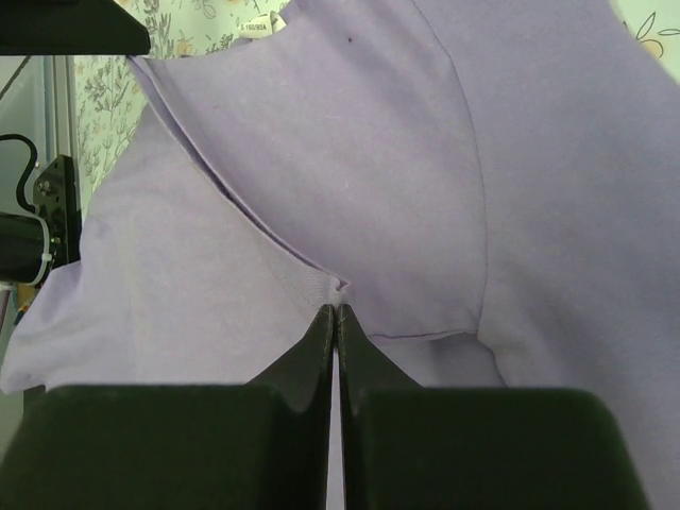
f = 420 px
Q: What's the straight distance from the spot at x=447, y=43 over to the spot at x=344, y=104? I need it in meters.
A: 0.057 meters
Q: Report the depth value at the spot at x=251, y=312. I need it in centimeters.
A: 24.6 centimeters
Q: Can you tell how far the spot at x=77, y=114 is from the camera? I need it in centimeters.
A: 42.5 centimeters
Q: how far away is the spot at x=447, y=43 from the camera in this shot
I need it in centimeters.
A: 19.9 centimeters
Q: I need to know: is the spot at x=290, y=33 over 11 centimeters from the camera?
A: Yes
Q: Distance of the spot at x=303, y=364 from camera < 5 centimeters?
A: No
